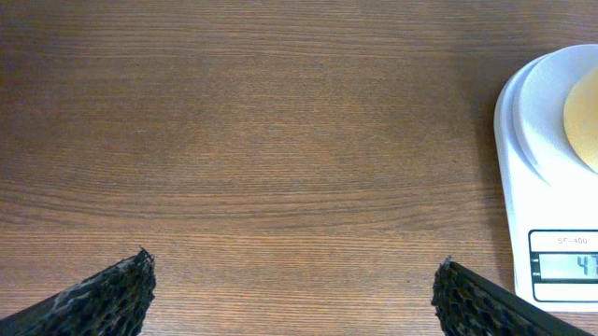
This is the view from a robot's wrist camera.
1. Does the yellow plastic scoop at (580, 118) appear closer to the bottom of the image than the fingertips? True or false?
False
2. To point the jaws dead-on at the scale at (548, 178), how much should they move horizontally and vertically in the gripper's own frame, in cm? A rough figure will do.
Right by 20 cm, then down by 4 cm
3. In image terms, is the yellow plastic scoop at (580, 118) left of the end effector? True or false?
False
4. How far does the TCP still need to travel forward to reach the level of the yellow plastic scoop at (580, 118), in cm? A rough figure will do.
Approx. 14 cm
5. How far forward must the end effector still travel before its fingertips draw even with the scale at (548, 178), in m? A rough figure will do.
Approx. 0.14 m
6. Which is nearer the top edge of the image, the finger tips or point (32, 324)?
The finger tips
